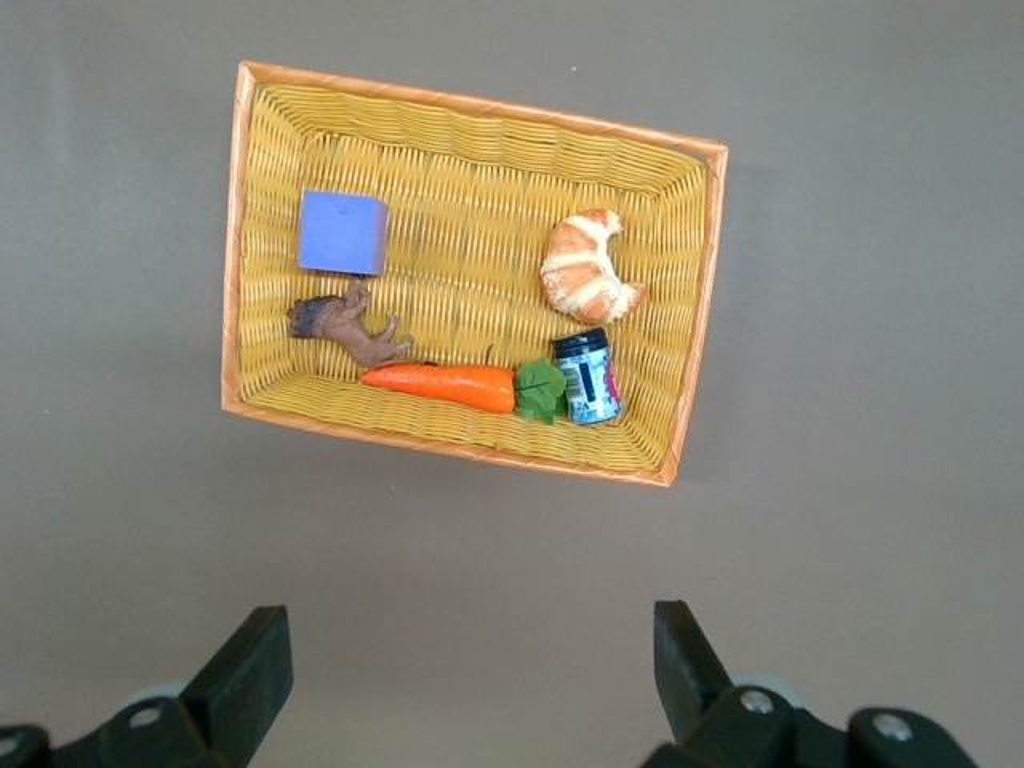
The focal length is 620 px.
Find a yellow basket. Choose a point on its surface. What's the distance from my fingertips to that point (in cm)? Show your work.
Where the fingertips would meet: pixel (474, 611), depth ≈ 16.4 cm
Yellow basket: pixel (477, 176), depth ≈ 55.7 cm
Ahead = object depth - fingertip depth = 55.7 - 16.4 = 39.3 cm
Right of the fingertips ≈ -2.3 cm
Down from the fingertips ≈ -24.9 cm
Straight-line distance = sqrt(ahead^2 + right^2 + down^2) = sqrt(39.3^2 + (-2.3)^2 + (-24.9)^2) = 46.6 cm
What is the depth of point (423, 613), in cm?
61.2
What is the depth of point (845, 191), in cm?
56.2
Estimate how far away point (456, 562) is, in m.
0.606
